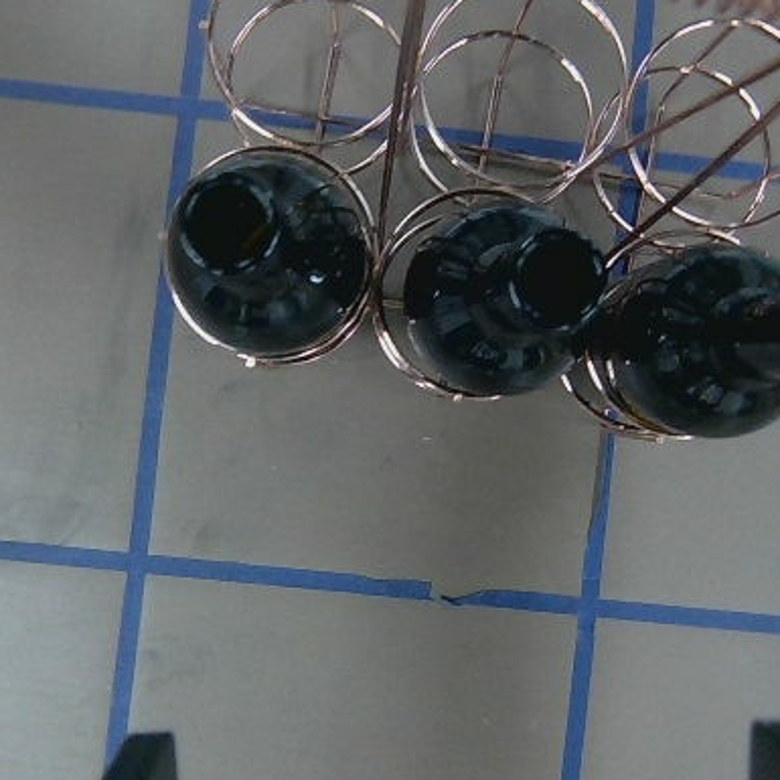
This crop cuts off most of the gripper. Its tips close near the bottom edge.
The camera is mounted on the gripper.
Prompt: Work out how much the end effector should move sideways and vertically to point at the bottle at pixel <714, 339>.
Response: 9.7 centimeters right, 6.5 centimeters up

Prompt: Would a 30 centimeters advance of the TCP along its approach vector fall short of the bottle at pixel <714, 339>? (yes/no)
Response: No

